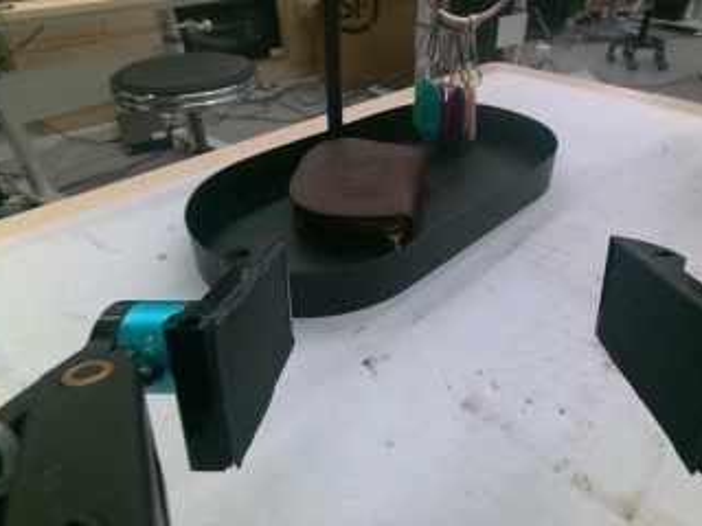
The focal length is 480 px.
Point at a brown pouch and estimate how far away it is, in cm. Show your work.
Location: (356, 180)
Edge pixels: (290, 187), (421, 197)
Size in the image = sqrt((421 - 290)**2 + (197 - 187)**2) = 131 px
Physical size ~ 8.4 cm
Distance from the camera = focal length * physical size / size in the image = 480 * 8.4 / 131 = 30.8 cm
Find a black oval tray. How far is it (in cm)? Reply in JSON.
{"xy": [490, 176], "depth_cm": 38.3}
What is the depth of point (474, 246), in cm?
30.3
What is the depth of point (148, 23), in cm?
168.1
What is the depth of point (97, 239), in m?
0.307
